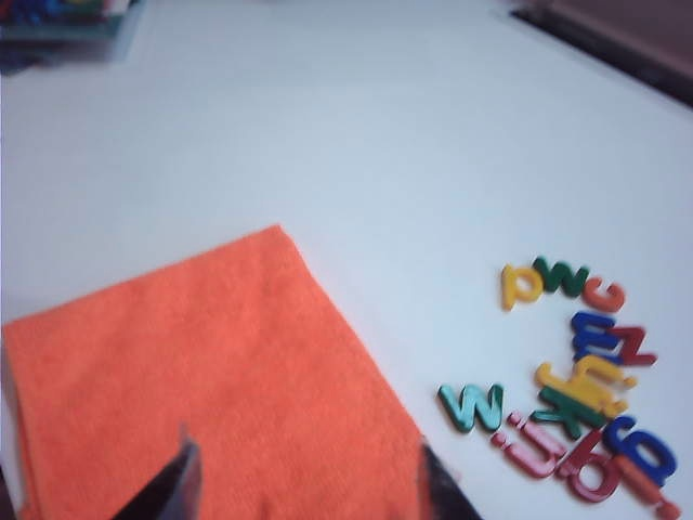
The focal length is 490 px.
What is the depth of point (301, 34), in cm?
50.2
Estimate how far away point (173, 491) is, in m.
0.081
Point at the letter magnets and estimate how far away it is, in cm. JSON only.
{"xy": [574, 379], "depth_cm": 25.5}
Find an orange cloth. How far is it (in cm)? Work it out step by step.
Location: (207, 402)
Endpoints: (9, 372), (379, 372)
Span in pixels = 379 - 9 = 370 px
Actual span ~ 17.5 cm
Distance from the camera = focal length * actual span / span in pixels = 490 * 17.5 / 370 = 23.2 cm
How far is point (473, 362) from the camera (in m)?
0.266
